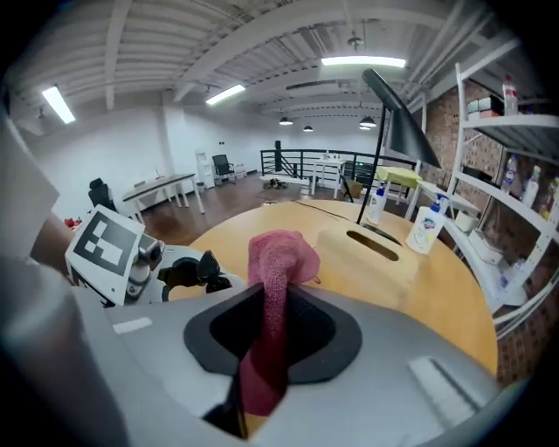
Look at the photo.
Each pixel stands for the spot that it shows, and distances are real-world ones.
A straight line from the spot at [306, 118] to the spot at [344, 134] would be 1.65m long.
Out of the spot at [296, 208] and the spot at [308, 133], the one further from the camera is the spot at [308, 133].
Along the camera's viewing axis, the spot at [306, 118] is 4.41m out.
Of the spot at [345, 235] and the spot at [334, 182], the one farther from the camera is the spot at [334, 182].
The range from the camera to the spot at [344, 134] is 4.04m.
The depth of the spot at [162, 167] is 2.51m.
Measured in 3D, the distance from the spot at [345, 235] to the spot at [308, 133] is 5.65m.
